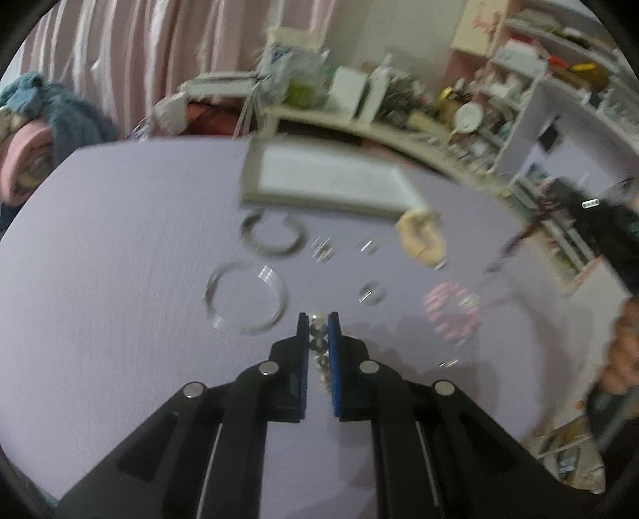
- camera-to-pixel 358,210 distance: 331 mm
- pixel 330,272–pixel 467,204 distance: 472 mm
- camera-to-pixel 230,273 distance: 227 mm
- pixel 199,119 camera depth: 611 mm
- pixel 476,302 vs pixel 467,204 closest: Pixel 476,302
